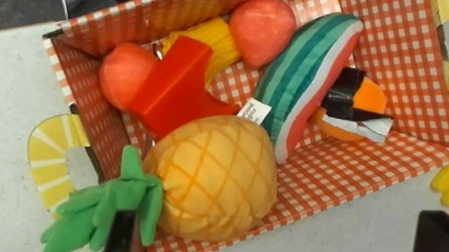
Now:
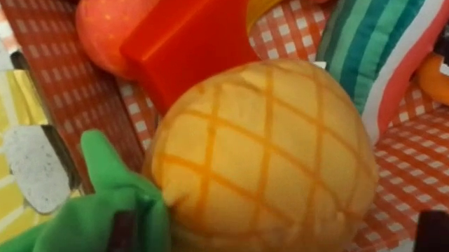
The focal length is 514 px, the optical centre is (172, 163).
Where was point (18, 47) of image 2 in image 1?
[74, 100]
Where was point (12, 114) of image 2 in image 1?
[70, 140]
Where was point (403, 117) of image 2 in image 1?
[307, 141]
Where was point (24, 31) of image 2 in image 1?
[76, 89]
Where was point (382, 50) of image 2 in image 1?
[288, 104]
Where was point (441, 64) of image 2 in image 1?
[324, 114]
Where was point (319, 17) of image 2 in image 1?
[255, 74]
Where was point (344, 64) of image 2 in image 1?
[266, 111]
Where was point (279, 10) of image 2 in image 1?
[229, 69]
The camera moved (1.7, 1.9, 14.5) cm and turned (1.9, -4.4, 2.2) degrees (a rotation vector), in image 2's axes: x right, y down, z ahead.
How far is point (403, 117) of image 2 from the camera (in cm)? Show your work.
Match in image 1: (307, 141)
Lens distortion: small
Without the rotation = (307, 141) rotated by (-1.9, 4.4, -2.2) degrees = (349, 152)
Shift in x = 349 − 403 = -54 px
Pixels from centre = 349 − 172 = 177 px
Depth = (focal length × move right − pixels from centre × move ahead) ÷ shift = (514 × 1.7 − 177 × 14.5) ÷ (-54) = (873.8 − 2566.5) ÷ (-54) = -1692.7 ÷ (-54) = 31.3 cm
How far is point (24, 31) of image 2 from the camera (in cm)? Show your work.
Match in image 1: (76, 89)
Lens distortion: small
Without the rotation = (76, 89) rotated by (-1.9, 4.4, -2.2) degrees = (114, 110)
Shift in x = 114 − 24 = 90 px
Pixels from centre = 114 − 172 = -58 px
Depth = (focal length × move right − pixels from centre × move ahead) ÷ shift = (514 × 1.7 − (-58) × 14.5) ÷ 90 = (873.8 − (-841)) ÷ 90 = 1714.8 ÷ 90 = 19.1 cm
